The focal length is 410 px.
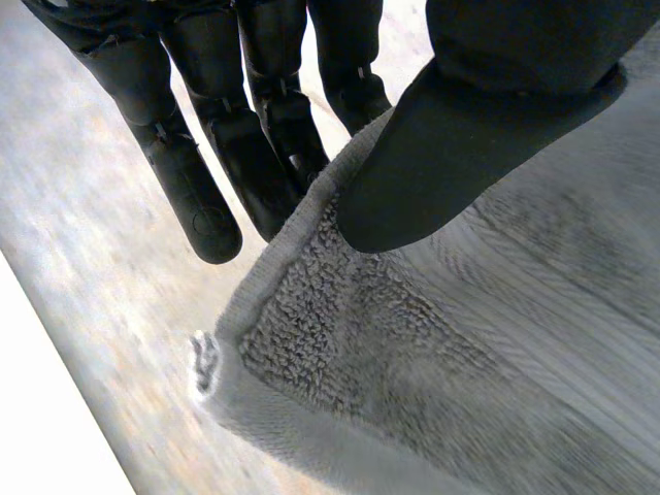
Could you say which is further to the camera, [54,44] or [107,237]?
[54,44]

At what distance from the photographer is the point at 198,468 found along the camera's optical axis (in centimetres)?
50.8

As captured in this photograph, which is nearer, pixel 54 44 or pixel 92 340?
pixel 92 340

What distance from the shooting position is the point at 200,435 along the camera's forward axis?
52.0cm

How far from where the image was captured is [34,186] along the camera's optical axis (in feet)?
2.239

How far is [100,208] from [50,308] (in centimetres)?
17.0

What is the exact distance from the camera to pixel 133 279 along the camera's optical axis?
0.602 metres

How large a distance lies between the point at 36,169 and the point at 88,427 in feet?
1.469

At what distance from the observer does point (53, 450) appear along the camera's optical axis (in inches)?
20.06

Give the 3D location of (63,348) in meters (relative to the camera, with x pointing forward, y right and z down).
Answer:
(0.581, -0.387, 0.141)

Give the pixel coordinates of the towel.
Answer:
(433, 361)

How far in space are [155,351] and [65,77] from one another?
1.845 ft

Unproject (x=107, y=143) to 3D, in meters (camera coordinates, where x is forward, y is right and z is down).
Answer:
(0.687, -0.382, -0.183)

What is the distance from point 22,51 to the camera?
0.794m

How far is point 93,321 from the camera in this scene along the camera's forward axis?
589 millimetres

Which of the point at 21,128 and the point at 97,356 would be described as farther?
the point at 21,128

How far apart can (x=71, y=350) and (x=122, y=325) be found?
0.080 metres

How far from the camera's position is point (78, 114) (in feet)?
2.358
